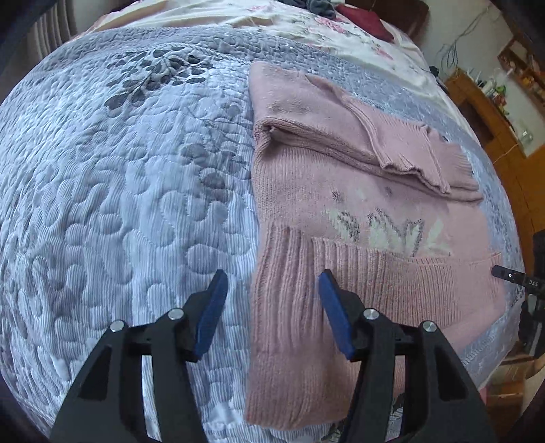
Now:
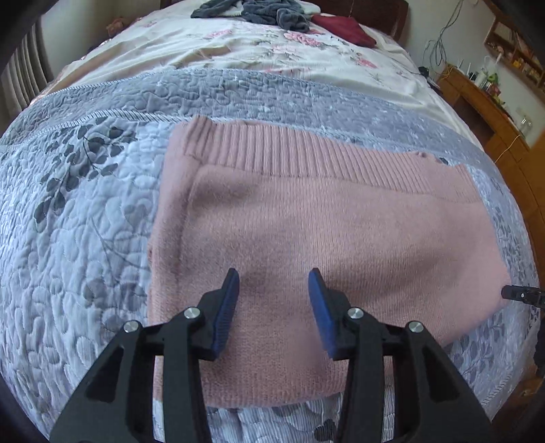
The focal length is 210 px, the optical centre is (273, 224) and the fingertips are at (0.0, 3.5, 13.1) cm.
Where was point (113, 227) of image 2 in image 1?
[212, 113]
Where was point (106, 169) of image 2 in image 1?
[192, 80]
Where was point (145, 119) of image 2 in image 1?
[218, 56]
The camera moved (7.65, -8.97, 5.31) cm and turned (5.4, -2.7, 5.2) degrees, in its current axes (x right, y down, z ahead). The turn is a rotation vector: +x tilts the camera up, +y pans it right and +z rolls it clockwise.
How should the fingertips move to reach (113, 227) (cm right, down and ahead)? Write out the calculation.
Match in image 1: (212, 113)
Lens distortion: too large to triangulate
Depth by eye: about 14.2 cm
Right of the camera: about -13.8 cm
Down from the camera: about 0.3 cm
From the fingertips = (right, down, depth) - fingertips = (-13.8, 0.3, 14.2) - (0.0, 3.5, 13.1) = (-13.8, -3.2, 1.1) cm
Between the fingers? no
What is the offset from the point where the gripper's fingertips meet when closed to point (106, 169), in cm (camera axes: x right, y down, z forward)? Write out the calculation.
Match in image 1: (192, 80)
Lens distortion: too large to triangulate
Depth by eye: about 16.8 cm
Right of the camera: about -18.2 cm
Down from the camera: about -5.9 cm
From the fingertips = (right, down, depth) - fingertips = (-18.2, -5.9, 16.8) - (0.0, 3.5, 13.1) = (-18.2, -9.4, 3.7) cm
Between the fingers? no
